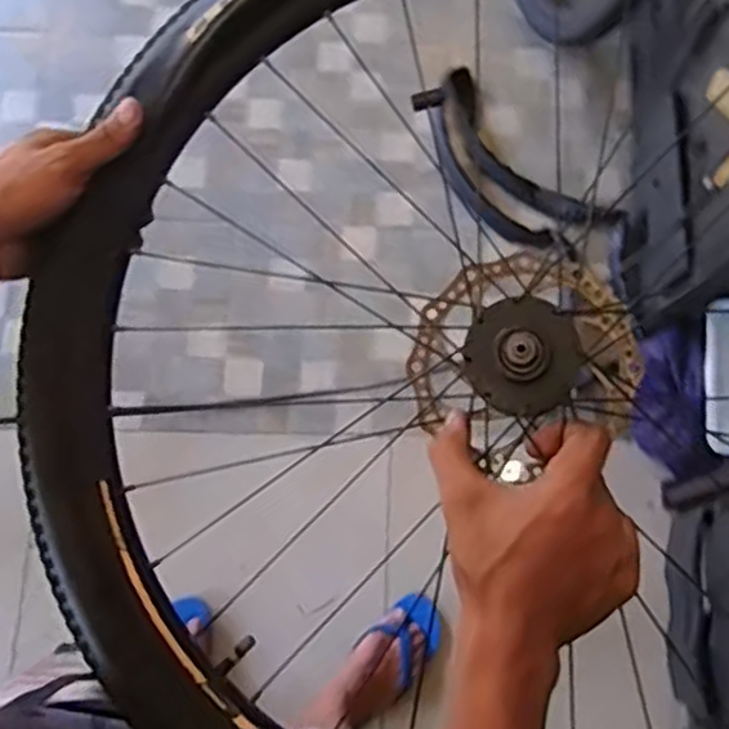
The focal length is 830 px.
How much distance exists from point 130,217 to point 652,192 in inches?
41.62

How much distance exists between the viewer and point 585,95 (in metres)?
1.622

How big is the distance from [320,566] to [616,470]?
558mm

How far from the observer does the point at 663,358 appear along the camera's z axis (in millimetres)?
1356

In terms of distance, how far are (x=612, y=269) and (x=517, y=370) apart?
43.60 inches

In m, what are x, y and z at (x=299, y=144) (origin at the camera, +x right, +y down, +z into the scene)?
(-0.114, -0.423, 1.627)

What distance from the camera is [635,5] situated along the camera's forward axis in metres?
1.438

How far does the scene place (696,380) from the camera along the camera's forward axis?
1.344m

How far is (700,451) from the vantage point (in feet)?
4.415

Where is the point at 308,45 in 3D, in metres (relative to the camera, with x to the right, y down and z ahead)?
(-0.099, -0.626, 1.658)

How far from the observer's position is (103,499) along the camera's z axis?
54.6cm

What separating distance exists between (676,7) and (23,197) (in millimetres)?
1279

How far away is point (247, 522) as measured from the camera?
57.30 inches

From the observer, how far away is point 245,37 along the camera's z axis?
556 millimetres

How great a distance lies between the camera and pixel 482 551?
1.428ft

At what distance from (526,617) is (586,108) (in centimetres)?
140.2

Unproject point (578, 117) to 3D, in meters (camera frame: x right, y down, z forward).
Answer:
(0.438, -0.495, 1.631)
